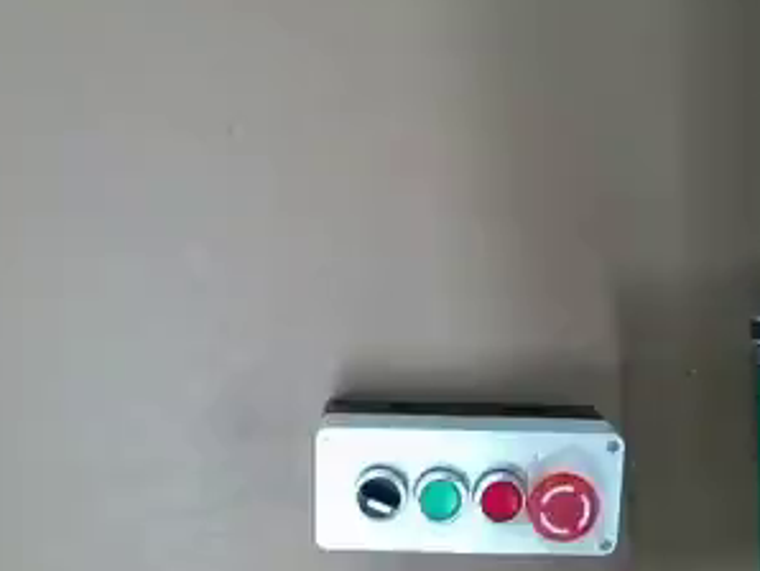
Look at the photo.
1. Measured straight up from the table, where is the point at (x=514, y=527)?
It's 7.4 cm up.
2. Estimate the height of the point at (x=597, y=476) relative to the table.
Its height is 6.7 cm.
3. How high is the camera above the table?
The camera is at 59.3 cm.
